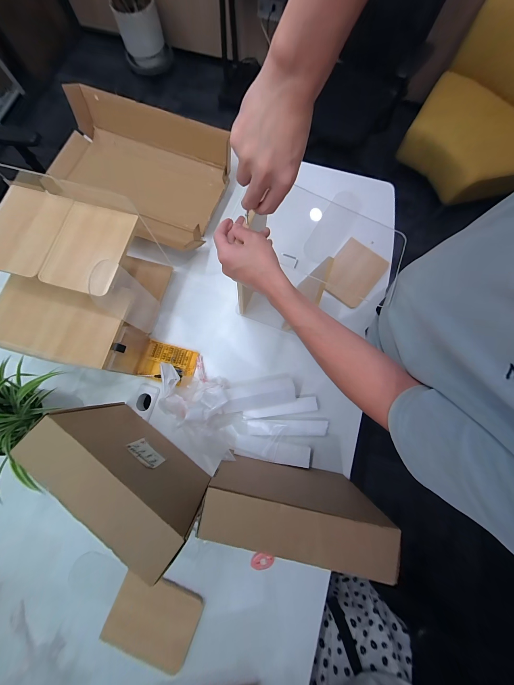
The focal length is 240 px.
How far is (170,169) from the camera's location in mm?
828

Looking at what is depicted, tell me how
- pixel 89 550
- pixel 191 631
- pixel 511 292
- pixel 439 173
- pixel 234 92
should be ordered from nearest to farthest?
pixel 511 292
pixel 191 631
pixel 89 550
pixel 439 173
pixel 234 92

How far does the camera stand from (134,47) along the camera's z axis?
1.680m

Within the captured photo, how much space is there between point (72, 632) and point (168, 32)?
3.102 metres

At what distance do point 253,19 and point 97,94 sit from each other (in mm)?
1524

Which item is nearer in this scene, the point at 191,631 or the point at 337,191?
the point at 191,631

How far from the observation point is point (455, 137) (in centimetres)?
135.9

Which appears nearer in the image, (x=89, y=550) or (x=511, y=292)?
(x=511, y=292)

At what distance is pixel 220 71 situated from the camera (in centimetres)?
190.8

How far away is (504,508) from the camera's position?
0.633 ft

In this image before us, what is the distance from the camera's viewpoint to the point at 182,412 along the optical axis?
58.7 centimetres

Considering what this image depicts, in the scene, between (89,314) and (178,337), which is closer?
(89,314)

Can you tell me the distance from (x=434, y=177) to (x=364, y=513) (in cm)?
196.5

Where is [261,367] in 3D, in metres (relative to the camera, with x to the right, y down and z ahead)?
(0.013, 0.077, 0.725)

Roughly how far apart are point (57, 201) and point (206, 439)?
2.154 feet

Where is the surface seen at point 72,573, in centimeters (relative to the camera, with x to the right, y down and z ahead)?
(-44.3, 55.4, 57.1)

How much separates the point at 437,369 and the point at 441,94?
6.529ft

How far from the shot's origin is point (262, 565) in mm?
626

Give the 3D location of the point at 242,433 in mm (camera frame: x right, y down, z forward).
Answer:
(-38, 243, 641)

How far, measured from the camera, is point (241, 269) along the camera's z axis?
355mm

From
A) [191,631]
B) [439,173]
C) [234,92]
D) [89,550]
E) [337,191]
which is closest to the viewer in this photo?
[191,631]

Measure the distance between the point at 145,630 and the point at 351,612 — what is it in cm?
69.1

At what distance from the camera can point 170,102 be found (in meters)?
1.782
